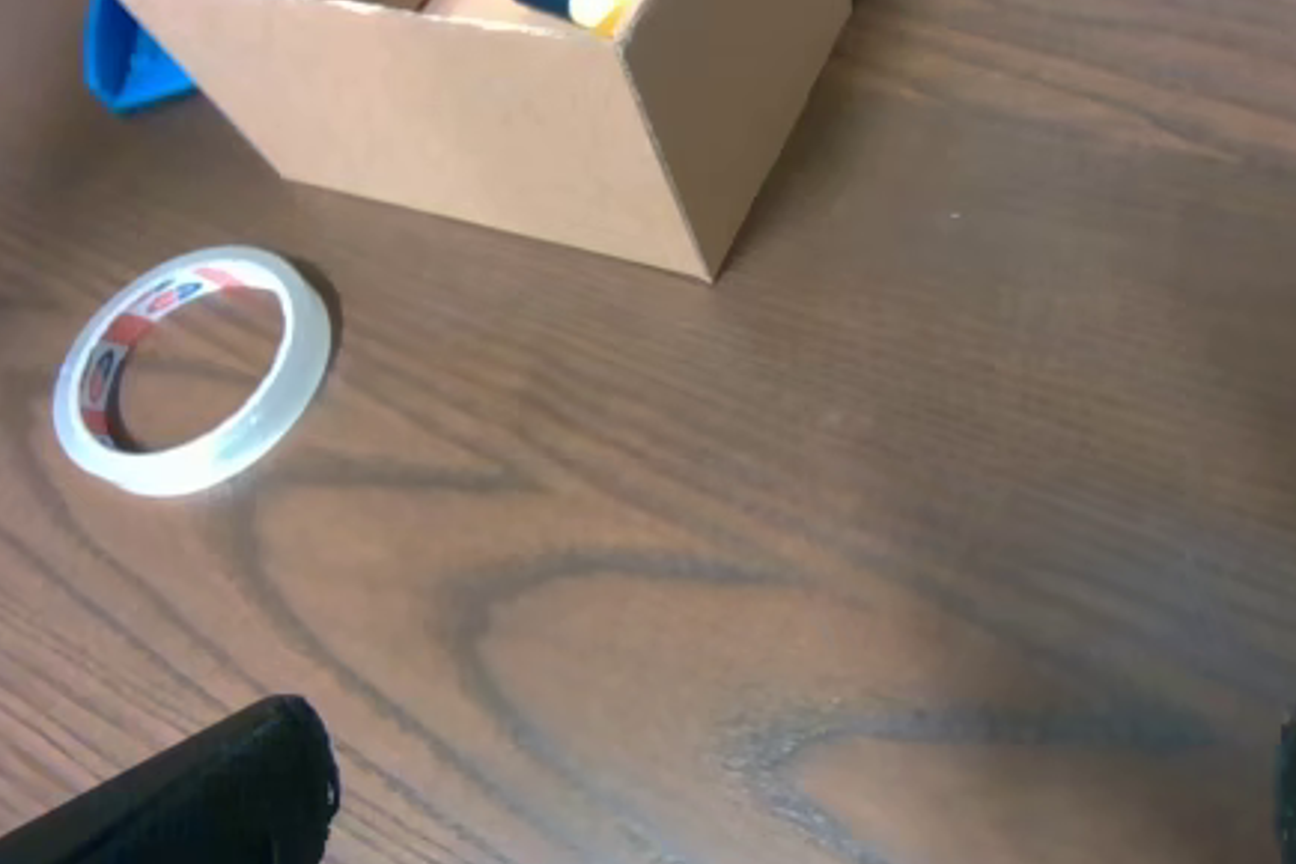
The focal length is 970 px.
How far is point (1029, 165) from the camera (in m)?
0.323
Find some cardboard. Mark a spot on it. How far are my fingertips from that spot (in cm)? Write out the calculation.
Where the fingertips would meet: at (793, 774), depth ≈ 9.5 cm
Cardboard: at (424, 96), depth ≈ 28.3 cm
Ahead = object depth - fingertip depth = 28.3 - 9.5 = 18.8 cm
Right of the fingertips ≈ -10.9 cm
Down from the fingertips ≈ -13.0 cm
Distance = sqrt(ahead^2 + right^2 + down^2) = sqrt(18.8^2 + (-10.9)^2 + (-13.0)^2) = 25.3 cm
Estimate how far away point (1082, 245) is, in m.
0.305
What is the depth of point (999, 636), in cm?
25.2
